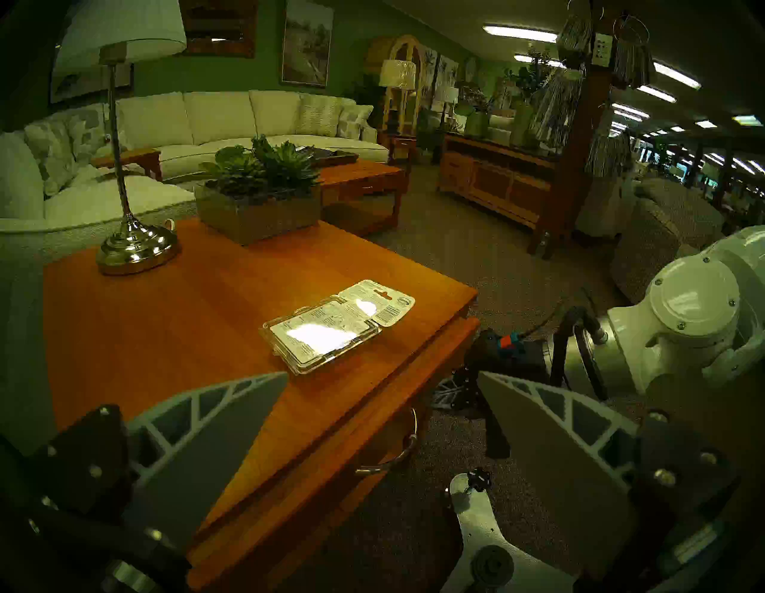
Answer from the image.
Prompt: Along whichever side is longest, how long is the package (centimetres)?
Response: ~17.6 cm

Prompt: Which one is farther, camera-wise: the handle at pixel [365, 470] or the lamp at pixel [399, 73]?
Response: the lamp

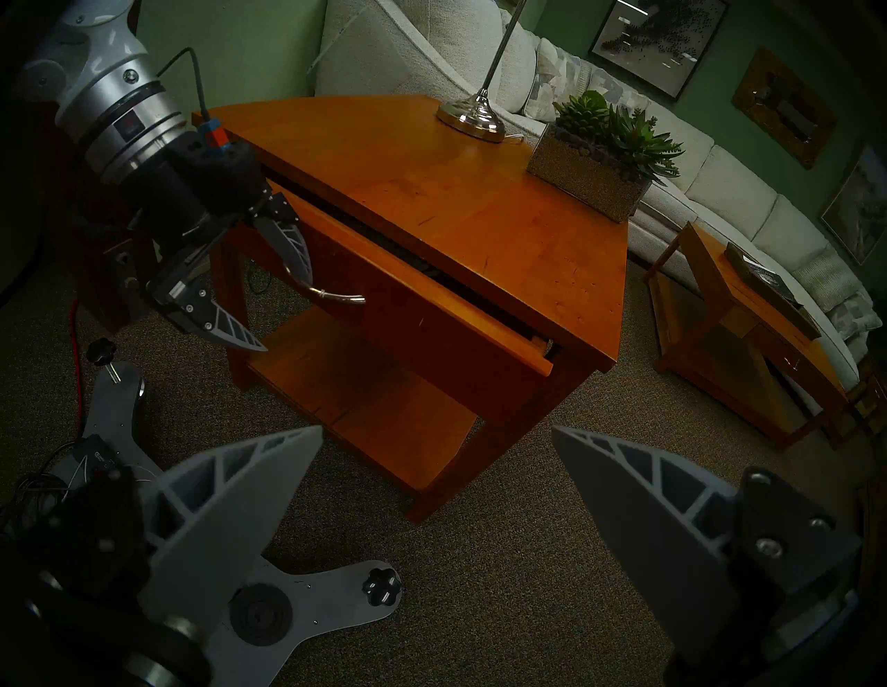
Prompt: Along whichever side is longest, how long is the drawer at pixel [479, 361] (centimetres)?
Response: ~25.6 cm

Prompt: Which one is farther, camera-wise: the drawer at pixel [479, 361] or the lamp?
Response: the lamp

